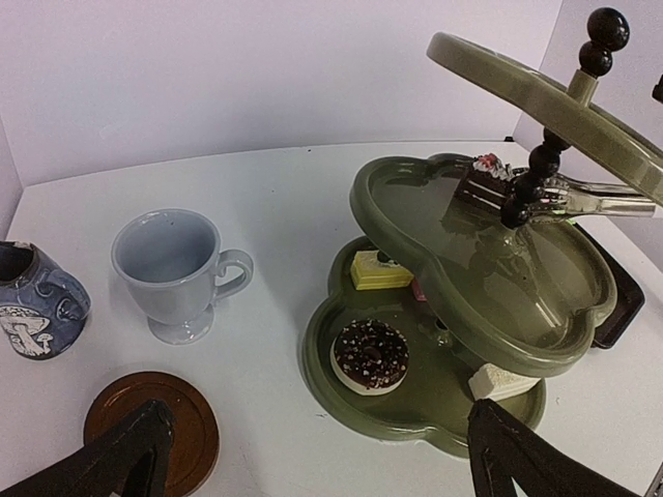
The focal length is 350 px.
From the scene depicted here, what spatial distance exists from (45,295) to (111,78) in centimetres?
33.1

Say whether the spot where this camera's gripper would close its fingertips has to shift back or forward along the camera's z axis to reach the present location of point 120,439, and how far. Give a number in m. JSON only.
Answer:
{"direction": "back", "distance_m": 0.027}

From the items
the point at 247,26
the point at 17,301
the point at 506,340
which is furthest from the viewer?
the point at 247,26

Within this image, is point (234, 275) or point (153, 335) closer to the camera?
point (153, 335)

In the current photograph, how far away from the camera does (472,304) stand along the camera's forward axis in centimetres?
19.0

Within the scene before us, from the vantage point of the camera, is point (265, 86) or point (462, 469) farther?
point (265, 86)

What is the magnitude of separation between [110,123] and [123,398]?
40.1cm

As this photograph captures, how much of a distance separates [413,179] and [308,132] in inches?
14.09

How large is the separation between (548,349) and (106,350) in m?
0.344

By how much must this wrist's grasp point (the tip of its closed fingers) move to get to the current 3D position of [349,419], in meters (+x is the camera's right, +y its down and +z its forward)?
(0.023, 0.089, 0.166)

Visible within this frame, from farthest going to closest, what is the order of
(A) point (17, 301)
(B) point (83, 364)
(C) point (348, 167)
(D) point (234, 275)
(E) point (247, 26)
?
1. (C) point (348, 167)
2. (E) point (247, 26)
3. (D) point (234, 275)
4. (B) point (83, 364)
5. (A) point (17, 301)

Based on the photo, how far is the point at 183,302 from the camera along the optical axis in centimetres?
25.0

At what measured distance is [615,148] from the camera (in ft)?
0.348

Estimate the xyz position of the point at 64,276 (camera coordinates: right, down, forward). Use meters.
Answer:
(-0.204, 0.027, 0.229)

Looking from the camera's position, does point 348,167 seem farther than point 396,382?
Yes

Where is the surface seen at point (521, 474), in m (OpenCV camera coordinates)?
(0.047, 0.055, 0.062)

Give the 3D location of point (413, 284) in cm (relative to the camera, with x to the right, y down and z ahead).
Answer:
(10.1, 4.5, 37.7)

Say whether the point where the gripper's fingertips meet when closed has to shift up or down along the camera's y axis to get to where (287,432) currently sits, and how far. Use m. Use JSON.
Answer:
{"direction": "down", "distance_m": 0.097}

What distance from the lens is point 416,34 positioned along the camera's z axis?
1.812 ft

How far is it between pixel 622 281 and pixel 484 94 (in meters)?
0.515

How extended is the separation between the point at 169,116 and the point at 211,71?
0.094m

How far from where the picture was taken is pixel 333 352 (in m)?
0.291

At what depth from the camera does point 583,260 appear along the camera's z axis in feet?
0.859

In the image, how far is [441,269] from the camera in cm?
19.7

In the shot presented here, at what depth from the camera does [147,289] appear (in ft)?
0.732

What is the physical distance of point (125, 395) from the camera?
23.5 centimetres

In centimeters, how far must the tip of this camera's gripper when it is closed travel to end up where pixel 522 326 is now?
15.6
